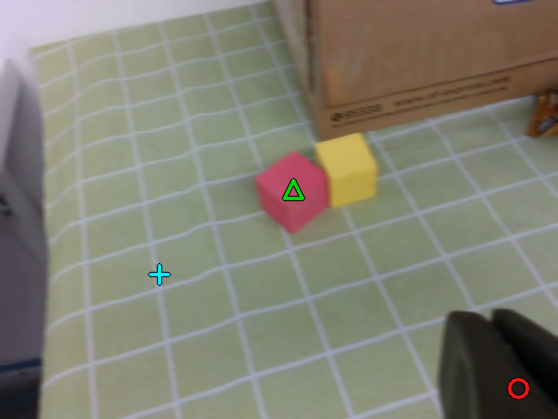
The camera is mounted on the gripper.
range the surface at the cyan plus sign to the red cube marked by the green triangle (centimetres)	11.7
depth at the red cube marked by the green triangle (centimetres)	38.2
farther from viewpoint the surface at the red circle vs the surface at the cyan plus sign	surface at the cyan plus sign
